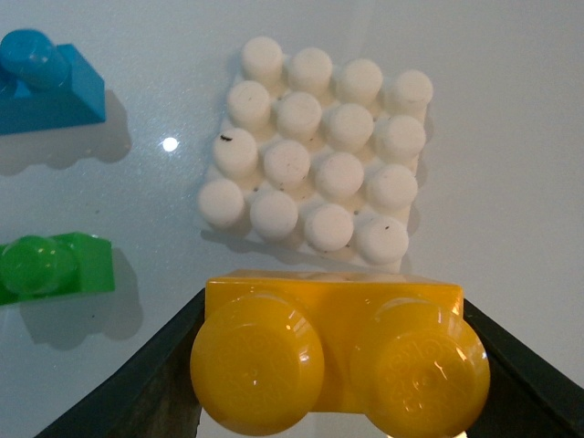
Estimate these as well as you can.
Can you measure the blue brick at (49,83) to the yellow block at (332,350)? Report lengths in mm.

Approximately 202 mm.

what depth is the point at (140,109) at
Report lengths in mm.

The point at (140,109) sits about 238 mm away.

For this image, is the yellow block at (332,350) less than 36 mm away from the camera? Write 1 for yes and 0 for no.

0

Tell me: the green brick at (56,268) or the blue brick at (49,83), which is nearer the camera?

Looks like the green brick.

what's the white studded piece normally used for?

building things as a toy

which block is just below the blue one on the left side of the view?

the green block

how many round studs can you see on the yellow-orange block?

two

